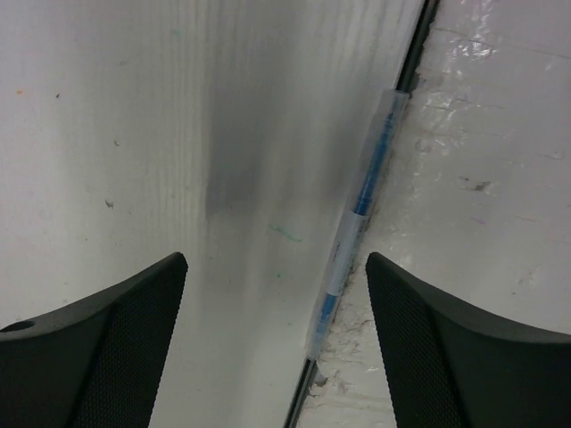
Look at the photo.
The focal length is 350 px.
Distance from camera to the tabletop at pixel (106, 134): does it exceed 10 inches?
nope
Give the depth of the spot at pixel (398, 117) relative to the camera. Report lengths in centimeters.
about 13.7 centimeters
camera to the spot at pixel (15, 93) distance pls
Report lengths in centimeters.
about 13.9 centimeters
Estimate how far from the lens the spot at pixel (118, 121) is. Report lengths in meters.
about 0.144 meters
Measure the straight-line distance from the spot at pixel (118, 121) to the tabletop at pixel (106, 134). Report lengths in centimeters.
about 0.8 centimeters
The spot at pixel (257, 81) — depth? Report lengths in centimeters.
about 13.5 centimeters
